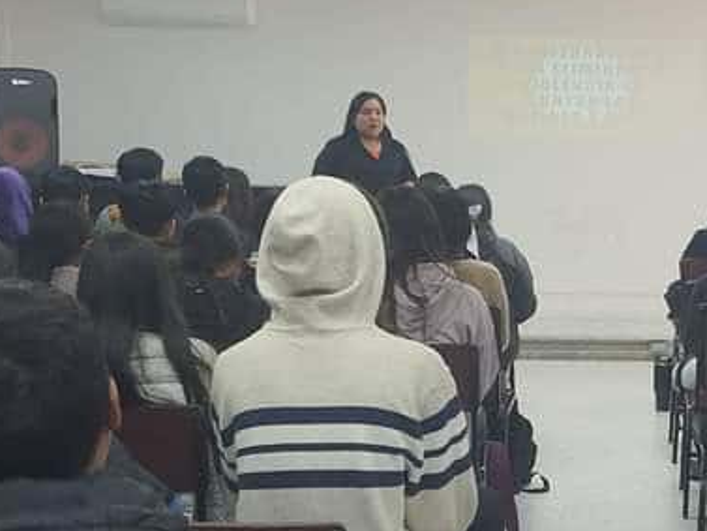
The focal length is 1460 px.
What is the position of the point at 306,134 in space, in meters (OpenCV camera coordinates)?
(-0.32, -0.94, 10.72)

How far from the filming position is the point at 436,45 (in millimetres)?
10556

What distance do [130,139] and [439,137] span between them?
2215 millimetres

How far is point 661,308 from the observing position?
10.4 m

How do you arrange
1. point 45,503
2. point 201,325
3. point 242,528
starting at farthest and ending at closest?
1. point 201,325
2. point 242,528
3. point 45,503

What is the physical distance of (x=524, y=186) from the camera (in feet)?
34.7

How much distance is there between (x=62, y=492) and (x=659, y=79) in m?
9.34

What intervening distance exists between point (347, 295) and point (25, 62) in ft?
29.1

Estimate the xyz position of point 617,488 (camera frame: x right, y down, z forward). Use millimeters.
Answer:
(1067, 909, 5828)

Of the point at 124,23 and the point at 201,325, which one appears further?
the point at 124,23

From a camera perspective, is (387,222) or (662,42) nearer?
(387,222)

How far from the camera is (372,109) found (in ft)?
24.3

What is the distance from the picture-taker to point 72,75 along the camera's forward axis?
36.0ft

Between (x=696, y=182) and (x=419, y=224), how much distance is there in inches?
256

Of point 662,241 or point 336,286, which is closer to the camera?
point 336,286

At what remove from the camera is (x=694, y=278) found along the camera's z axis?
20.3 ft

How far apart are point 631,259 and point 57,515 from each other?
9.30 meters

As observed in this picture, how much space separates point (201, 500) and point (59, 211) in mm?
1570

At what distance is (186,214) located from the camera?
5.87 m

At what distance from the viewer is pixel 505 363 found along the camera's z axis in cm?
519

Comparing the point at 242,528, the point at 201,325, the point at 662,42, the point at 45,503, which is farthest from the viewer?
the point at 662,42

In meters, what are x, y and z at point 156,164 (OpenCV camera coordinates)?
(-0.92, -0.48, 7.26)

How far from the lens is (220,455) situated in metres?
2.72
